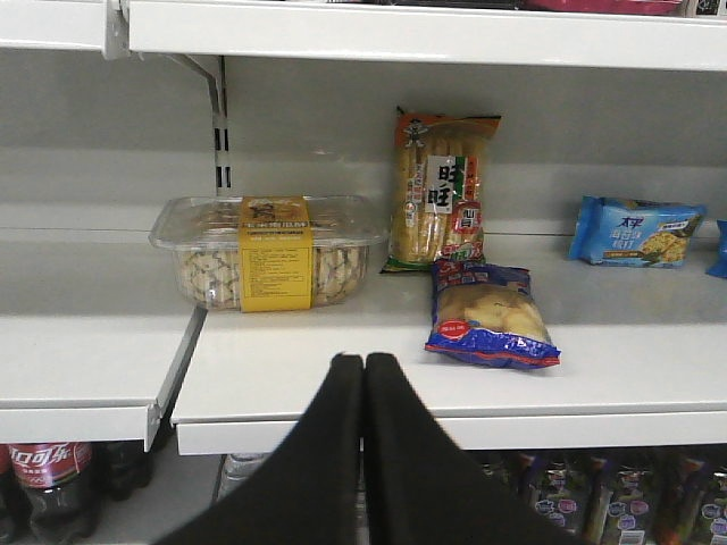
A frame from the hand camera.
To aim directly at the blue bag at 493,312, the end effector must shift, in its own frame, down.
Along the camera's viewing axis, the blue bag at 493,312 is 55 centimetres out.
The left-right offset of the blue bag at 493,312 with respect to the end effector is 13 centimetres to the right.
